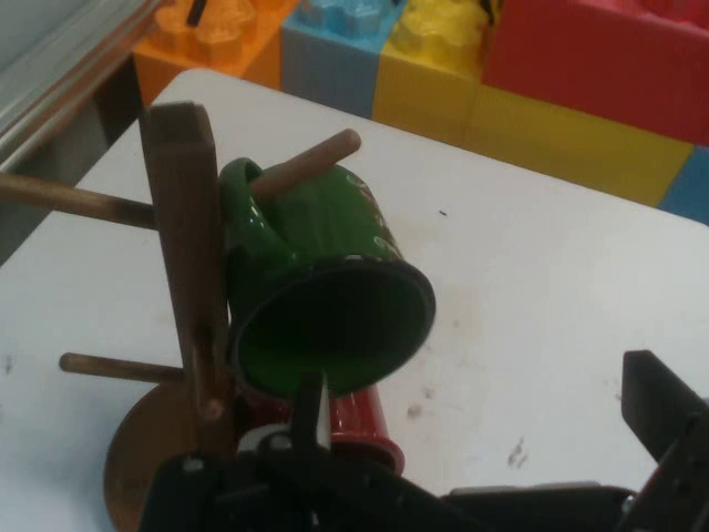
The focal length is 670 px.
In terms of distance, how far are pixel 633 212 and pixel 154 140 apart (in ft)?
1.831

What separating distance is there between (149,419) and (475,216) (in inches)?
13.77

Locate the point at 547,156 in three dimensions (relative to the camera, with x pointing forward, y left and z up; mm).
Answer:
(1012, -289, 163)

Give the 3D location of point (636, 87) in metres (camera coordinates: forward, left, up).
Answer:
(0.891, -0.370, 0.235)

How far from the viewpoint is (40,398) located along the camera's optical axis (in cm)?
48.9

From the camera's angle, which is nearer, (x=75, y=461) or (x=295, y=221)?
(x=295, y=221)

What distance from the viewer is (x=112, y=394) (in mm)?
496

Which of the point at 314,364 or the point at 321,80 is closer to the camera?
the point at 314,364

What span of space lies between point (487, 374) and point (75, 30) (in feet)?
2.188

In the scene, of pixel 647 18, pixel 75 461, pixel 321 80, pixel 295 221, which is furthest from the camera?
pixel 321 80

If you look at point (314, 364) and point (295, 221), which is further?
point (314, 364)

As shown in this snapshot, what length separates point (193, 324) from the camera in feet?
0.979

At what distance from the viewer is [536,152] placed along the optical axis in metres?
1.014

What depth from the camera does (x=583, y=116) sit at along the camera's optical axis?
0.948 meters

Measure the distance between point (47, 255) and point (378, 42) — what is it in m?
0.610

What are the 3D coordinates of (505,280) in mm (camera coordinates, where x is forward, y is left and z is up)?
(598, -134, -14)

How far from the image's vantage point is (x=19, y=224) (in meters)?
0.879

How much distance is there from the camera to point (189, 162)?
0.226 metres

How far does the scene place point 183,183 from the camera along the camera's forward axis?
23.2cm

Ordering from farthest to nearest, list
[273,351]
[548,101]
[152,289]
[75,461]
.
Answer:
[548,101]
[152,289]
[75,461]
[273,351]

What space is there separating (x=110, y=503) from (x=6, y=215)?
0.567 metres

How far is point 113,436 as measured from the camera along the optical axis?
0.476 metres

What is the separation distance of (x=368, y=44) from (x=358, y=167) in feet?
1.297
